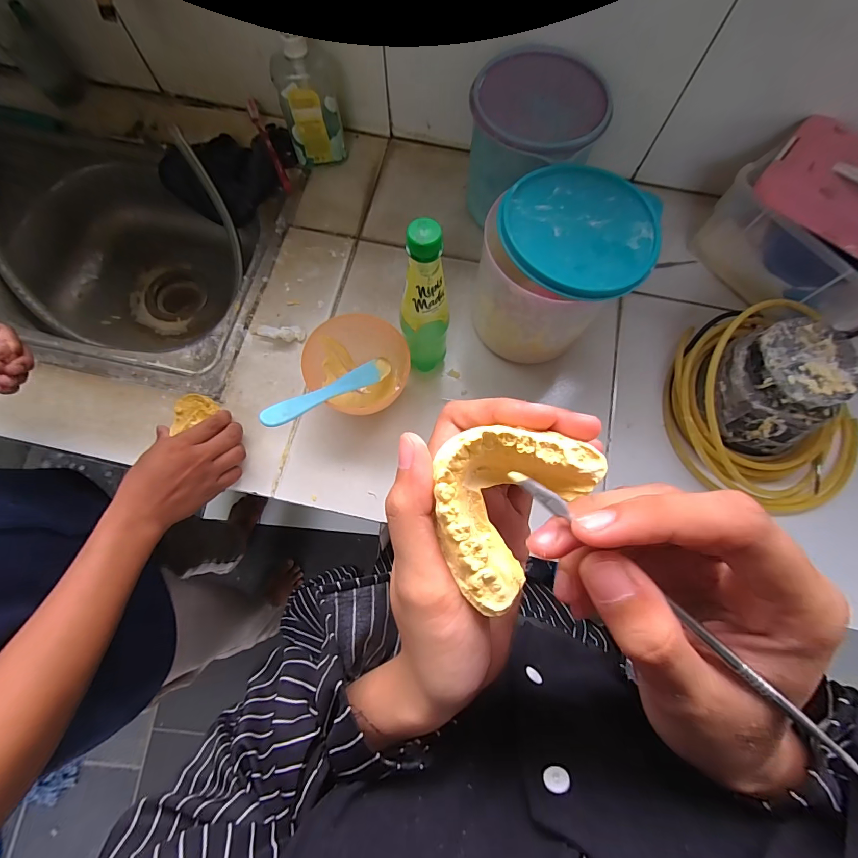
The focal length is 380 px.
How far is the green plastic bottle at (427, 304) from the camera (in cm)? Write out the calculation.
Endpoints: (424, 217), (424, 373)
True span: about 16.9 cm
Span in pixels = 373 - 217 = 156 px
Depth = focal length * true span / span in pixels = 380 * 16.9 / 156 = 41.2 cm
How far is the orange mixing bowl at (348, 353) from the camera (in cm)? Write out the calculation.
Endpoints: (300, 364), (410, 364)
True span: about 13.3 cm
Span in pixels = 410 - 300 = 110 px
Depth = focal length * true span / span in pixels = 380 * 13.3 / 110 = 45.9 cm
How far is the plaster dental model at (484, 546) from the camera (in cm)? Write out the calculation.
Endpoints: (497, 424), (497, 616)
True span: about 7.1 cm
Span in pixels = 616 - 424 = 192 px
Depth = focal length * true span / span in pixels = 380 * 7.1 / 192 = 14.1 cm
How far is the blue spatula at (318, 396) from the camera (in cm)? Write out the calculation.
Endpoints: (261, 423), (388, 365)
True span: about 15.7 cm
Span in pixels = sqrt((388 - 261)^2 + (423 - 365)^2) = 140 px
Depth = focal length * true span / span in pixels = 380 * 15.7 / 140 = 42.6 cm
